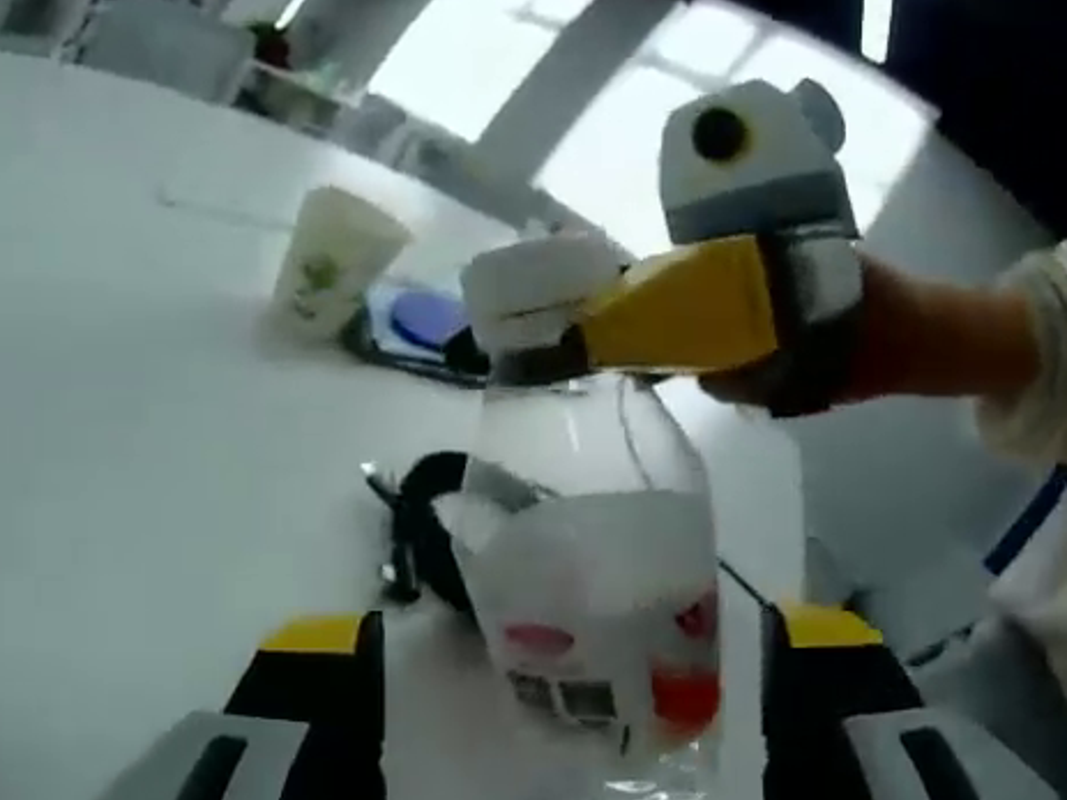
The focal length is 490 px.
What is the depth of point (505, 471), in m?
0.097
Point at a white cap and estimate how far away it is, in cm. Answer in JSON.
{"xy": [526, 287], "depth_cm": 8.6}
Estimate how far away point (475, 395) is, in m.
0.360
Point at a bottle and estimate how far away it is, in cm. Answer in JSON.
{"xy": [584, 526], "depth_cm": 9.3}
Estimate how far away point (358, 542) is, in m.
0.180
